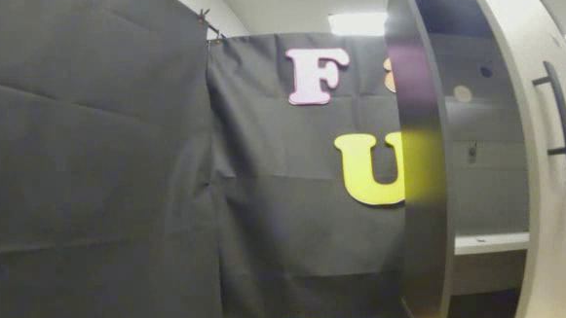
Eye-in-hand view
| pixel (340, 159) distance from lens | 125.0 centimetres |
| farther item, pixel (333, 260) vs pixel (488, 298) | pixel (333, 260) |
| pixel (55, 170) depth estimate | 64.3 centimetres |
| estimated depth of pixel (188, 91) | 128.1 centimetres |
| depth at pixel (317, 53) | 143.3 centimetres |
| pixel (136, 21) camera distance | 103.5 centimetres |
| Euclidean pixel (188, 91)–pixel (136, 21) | 42.0 centimetres |
